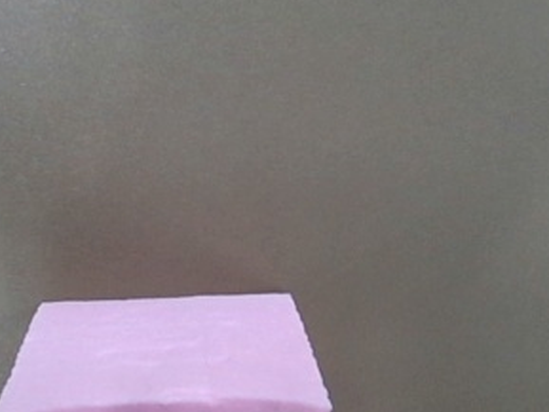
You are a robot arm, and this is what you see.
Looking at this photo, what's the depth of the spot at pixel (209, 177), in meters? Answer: Approximately 0.182 meters.
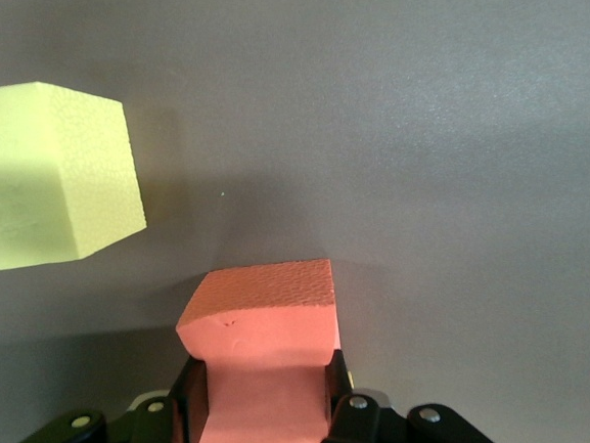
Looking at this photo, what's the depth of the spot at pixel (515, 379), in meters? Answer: Approximately 0.204 meters.
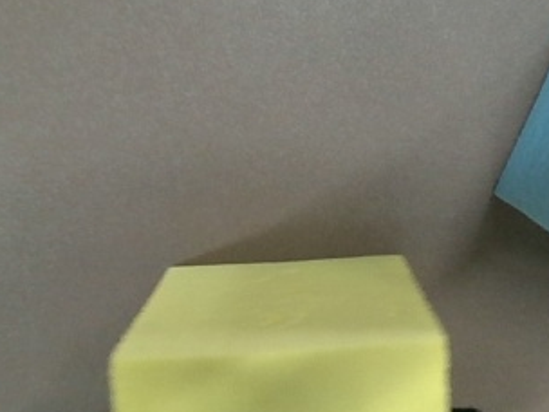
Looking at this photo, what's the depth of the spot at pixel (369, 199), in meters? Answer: Approximately 0.182 meters.
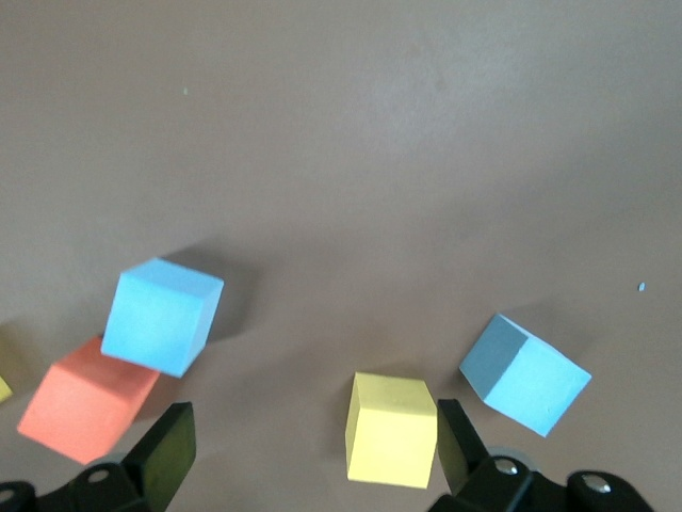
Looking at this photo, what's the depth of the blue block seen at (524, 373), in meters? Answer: Approximately 0.303 meters.
